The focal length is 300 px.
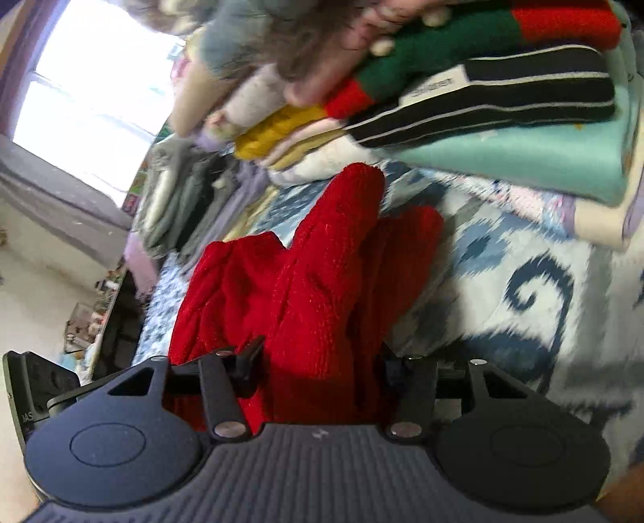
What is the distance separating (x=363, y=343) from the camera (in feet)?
0.357

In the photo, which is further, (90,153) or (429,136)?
(90,153)

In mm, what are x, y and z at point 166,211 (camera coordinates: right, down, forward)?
(-273, -108, 483)

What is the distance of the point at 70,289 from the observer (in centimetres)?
193.4

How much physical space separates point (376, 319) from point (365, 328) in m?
0.011

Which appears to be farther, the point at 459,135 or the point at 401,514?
the point at 459,135

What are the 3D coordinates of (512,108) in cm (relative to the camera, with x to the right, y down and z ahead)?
(7.4, -6.3, 8.5)

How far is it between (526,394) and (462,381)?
22mm

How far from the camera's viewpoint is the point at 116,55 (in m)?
1.142

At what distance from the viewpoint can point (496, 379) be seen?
0.073 m

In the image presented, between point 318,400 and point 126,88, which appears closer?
point 318,400

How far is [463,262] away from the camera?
0.148 meters

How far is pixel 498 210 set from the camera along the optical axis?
14.2 cm

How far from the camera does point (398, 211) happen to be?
20.6 centimetres

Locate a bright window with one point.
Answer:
(93,93)

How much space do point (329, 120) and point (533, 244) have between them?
0.207 meters

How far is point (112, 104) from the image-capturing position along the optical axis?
4.330 ft

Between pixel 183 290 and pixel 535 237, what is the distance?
0.717 metres
